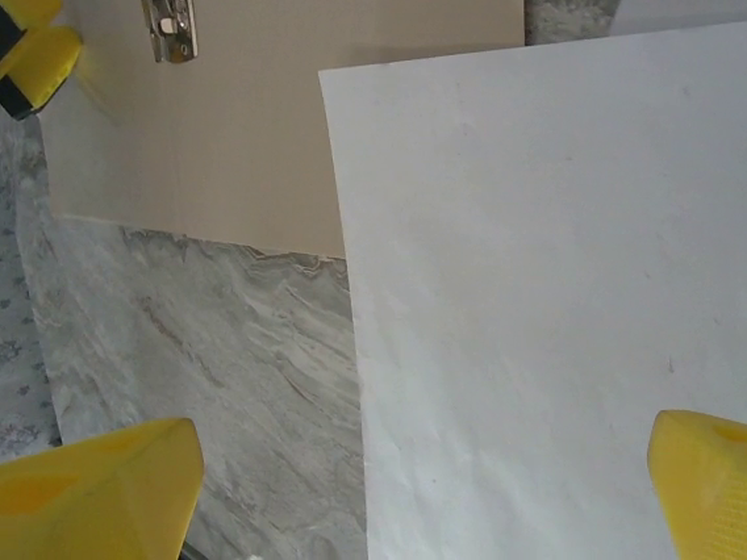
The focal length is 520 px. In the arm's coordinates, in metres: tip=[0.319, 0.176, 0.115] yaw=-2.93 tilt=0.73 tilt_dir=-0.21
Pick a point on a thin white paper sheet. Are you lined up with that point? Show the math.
Thin white paper sheet: at (592, 225)
Spot straight below the gripper: (614, 311)
Offset right in the picture ~ -0.007 m
Offset up in the picture ~ 0.028 m
Picture right, in the arm's axes = (cos(yaw), sin(yaw)) = (cos(-2.93), sin(-2.93)) = (-0.978, -0.210)
Picture up, in the arm's axes = (-sin(yaw), cos(yaw)) = (0.210, -0.978)
Move = offset right * picture right + offset up * picture up = -0.007 * (-0.978, -0.210) + 0.028 * (0.210, -0.978) = (0.013, -0.026) m
Target = tip + move = (0.319, 0.176) + (0.013, -0.026) = (0.332, 0.150) m
Distance to move = sqrt(0.013**2 + (-0.026)**2) = 0.029 m
Lined up (within 0.02 m)? 0.029 >= 0.02, so no
